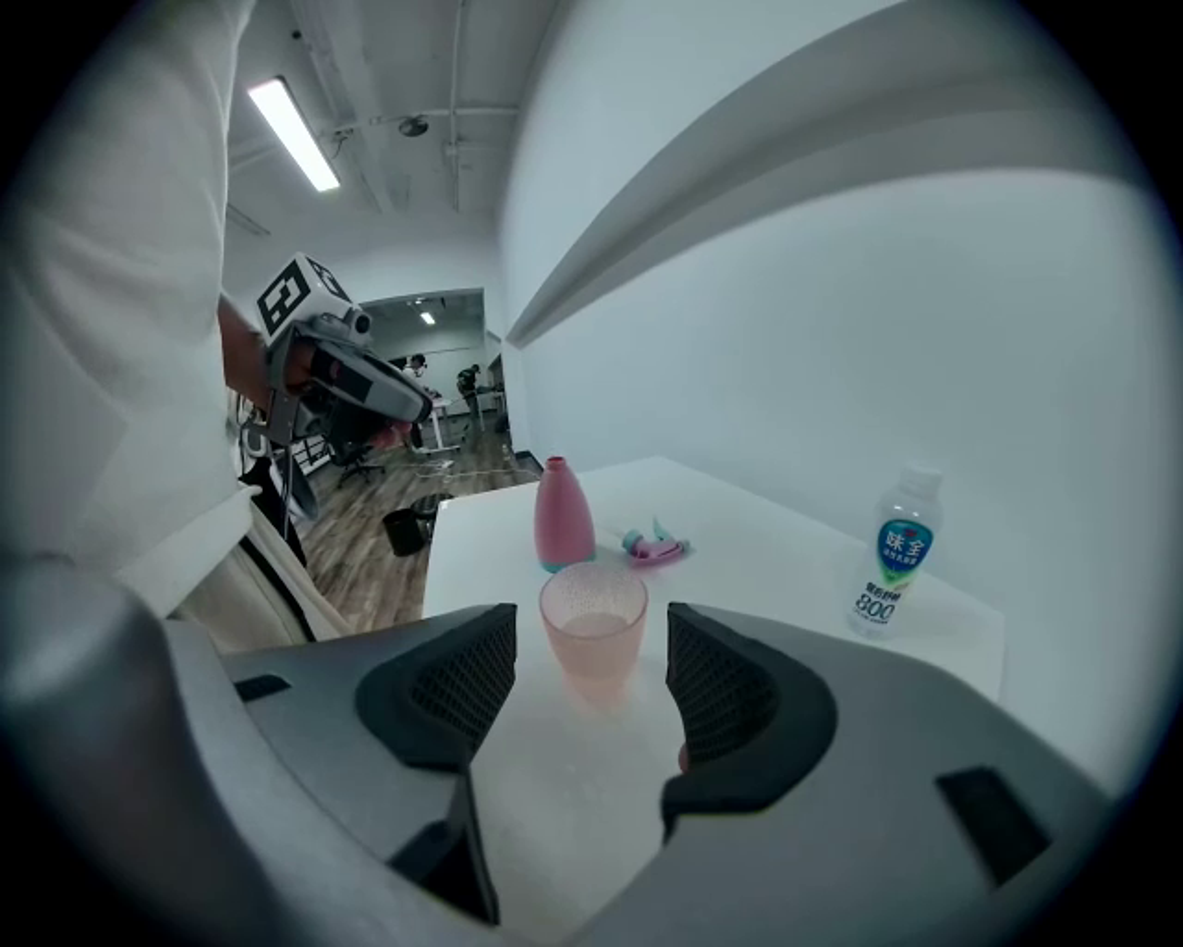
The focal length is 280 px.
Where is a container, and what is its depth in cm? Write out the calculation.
Pixel: (561, 515)
Edges: (535, 514), (590, 514)
Size in the image = 590 - 535 = 55 px
Real size: about 7.2 cm
Distance from the camera = focal length * real size / size in the image = 280 * 7.2 / 55 = 36.7 cm
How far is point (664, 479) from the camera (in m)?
0.638
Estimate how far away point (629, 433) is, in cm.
107.7
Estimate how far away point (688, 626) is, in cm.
8.1
